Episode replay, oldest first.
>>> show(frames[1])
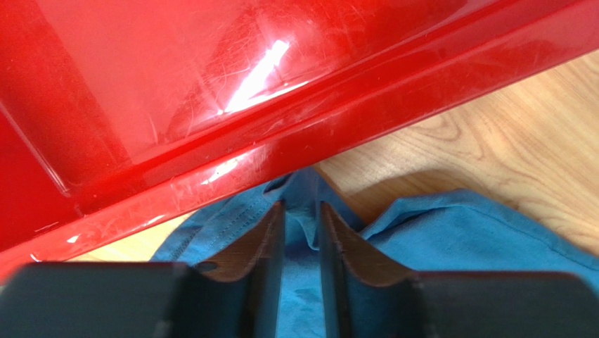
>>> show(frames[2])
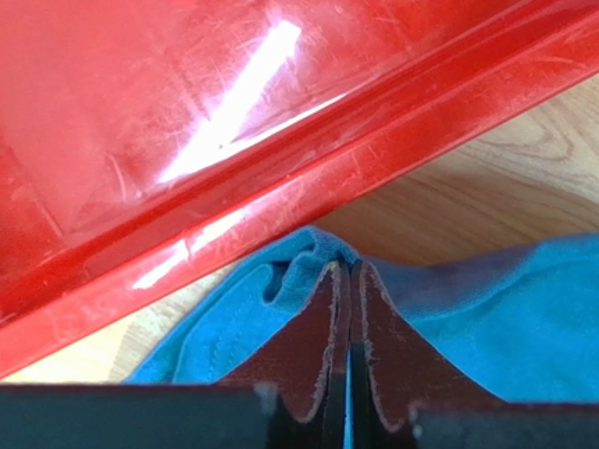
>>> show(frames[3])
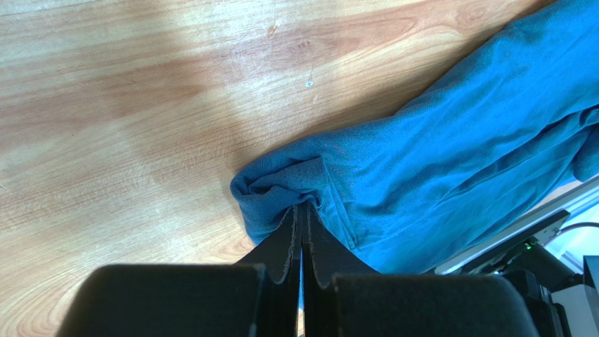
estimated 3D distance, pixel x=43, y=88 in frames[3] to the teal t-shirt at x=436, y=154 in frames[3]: 182 millimetres
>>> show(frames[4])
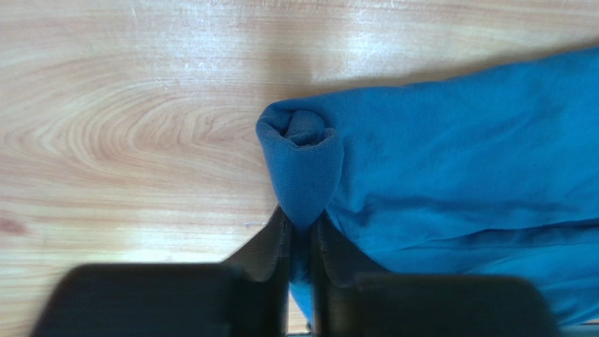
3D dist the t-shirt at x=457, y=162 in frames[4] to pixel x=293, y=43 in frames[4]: 97 millimetres
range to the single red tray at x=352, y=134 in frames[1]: 91 millimetres
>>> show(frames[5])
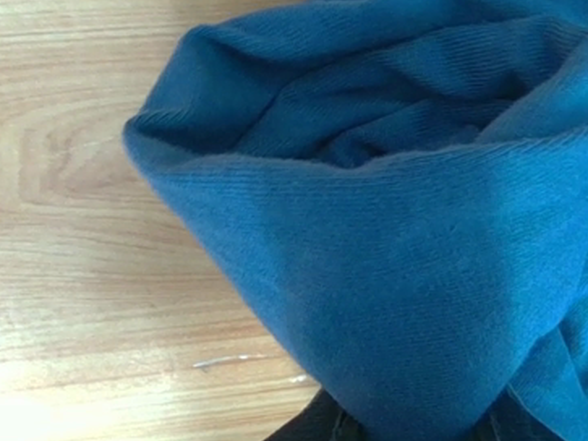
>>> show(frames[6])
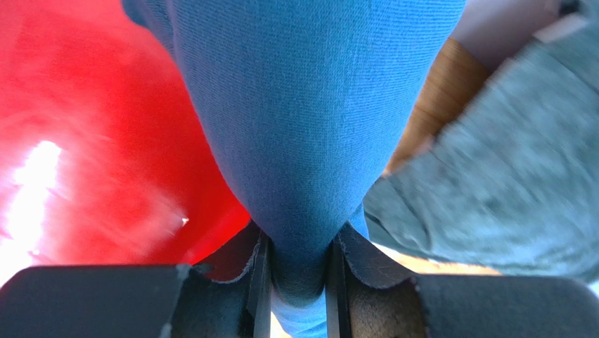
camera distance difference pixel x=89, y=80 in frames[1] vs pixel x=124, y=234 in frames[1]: 61 millimetres
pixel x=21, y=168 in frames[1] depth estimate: 178 millimetres
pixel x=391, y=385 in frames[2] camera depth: 75 millimetres
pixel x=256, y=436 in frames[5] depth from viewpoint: 190 millimetres
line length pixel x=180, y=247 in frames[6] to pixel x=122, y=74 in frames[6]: 143 millimetres
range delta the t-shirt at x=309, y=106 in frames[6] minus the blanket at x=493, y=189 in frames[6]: -260 millimetres
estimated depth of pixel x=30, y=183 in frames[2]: 248 millimetres
